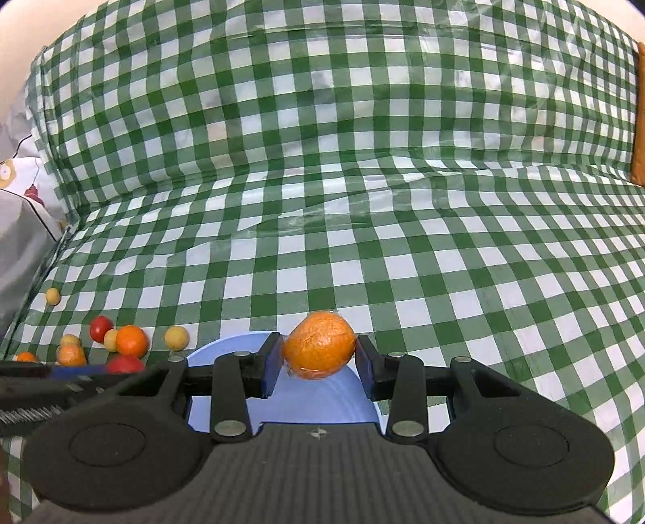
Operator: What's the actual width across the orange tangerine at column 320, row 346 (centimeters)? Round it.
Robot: Approximately 4 cm.
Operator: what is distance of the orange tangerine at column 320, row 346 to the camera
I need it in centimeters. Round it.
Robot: 13 cm from the camera.
